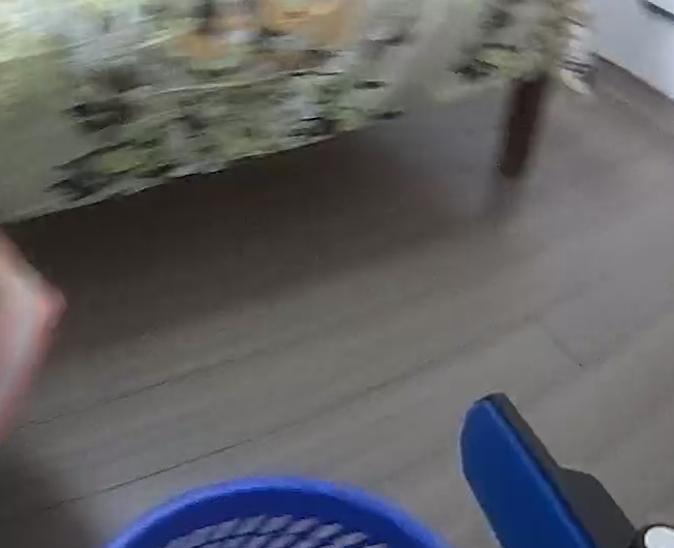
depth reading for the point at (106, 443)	67.5 cm.
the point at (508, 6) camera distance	88.1 cm.
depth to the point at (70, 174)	64.9 cm.
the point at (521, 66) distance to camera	97.7 cm.
